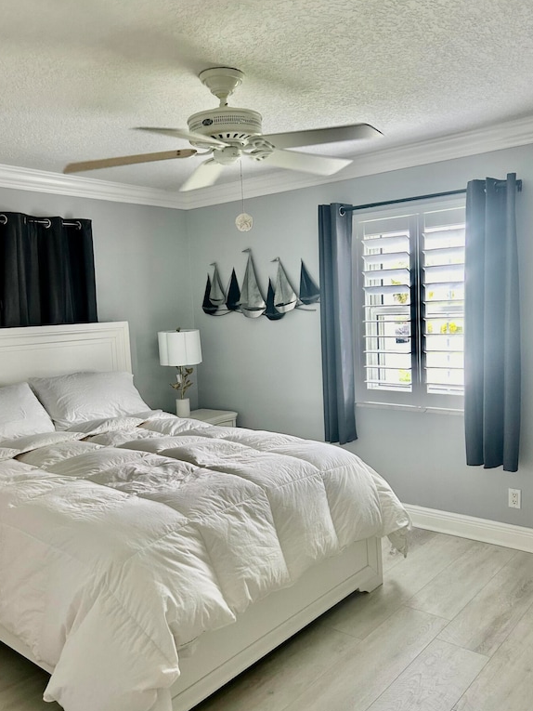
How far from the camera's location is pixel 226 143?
2.54 meters

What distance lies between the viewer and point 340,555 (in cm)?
297

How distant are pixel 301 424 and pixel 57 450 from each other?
2.04 metres

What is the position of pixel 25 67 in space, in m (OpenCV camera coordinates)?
(-0.95, -1.14, 2.45)

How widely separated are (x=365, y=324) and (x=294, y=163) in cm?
166

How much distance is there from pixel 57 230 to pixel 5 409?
4.55 feet

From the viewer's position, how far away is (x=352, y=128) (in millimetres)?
2367

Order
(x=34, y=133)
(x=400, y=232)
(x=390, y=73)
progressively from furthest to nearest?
(x=400, y=232), (x=34, y=133), (x=390, y=73)

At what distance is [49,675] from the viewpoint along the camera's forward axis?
8.43ft

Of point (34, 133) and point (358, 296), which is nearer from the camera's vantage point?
point (34, 133)

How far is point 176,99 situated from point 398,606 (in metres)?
2.65

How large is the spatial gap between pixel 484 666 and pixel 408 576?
85cm

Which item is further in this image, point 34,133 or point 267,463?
point 34,133

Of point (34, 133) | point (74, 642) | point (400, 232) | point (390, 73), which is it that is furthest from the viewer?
point (400, 232)

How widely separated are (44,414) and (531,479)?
294cm

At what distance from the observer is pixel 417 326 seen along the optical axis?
399 centimetres

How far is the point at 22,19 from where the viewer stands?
80.5 inches

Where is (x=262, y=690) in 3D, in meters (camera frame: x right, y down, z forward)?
(-0.02, 1.32, 2.43)

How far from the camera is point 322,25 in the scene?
2182 mm

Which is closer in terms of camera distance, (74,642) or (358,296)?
(74,642)

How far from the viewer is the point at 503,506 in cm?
372

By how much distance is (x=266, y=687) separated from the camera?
2.44 metres

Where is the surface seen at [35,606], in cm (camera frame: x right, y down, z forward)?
(-84, 91, 224)
